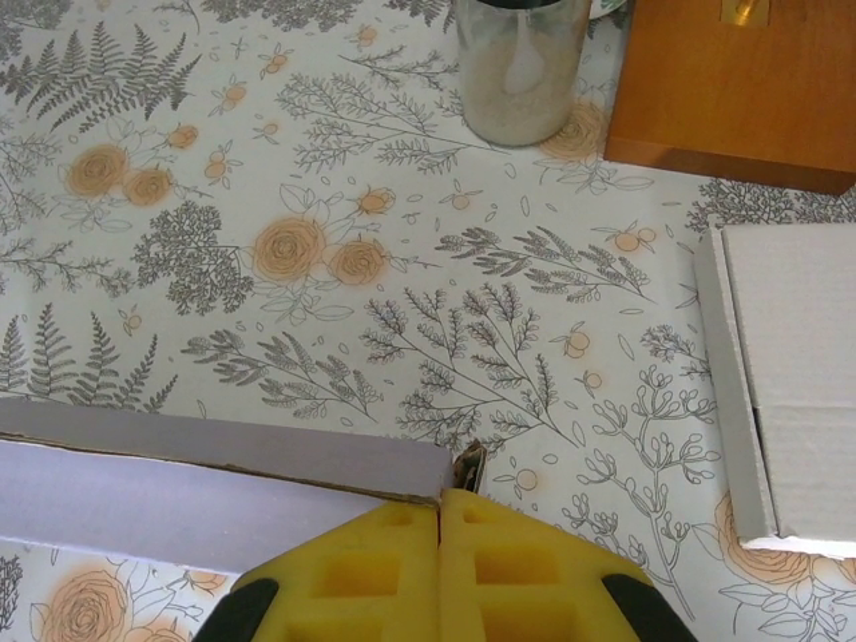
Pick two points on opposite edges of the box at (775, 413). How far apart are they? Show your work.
Physical size ≈ 13.2 cm
Edge pixels: (775, 226), (775, 549)
Size in the image = 549 − 226 = 323 px
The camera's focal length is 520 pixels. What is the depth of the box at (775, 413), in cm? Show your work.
Depth = focal length × physical size / size in the image = 520 × 13.2 / 323 = 21.3 cm
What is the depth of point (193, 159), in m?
0.32
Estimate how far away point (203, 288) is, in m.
0.28
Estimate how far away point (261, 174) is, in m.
0.31
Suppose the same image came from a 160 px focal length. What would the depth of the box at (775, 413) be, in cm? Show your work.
Depth = focal length × physical size / size in the image = 160 × 13.2 / 323 = 6.5 cm
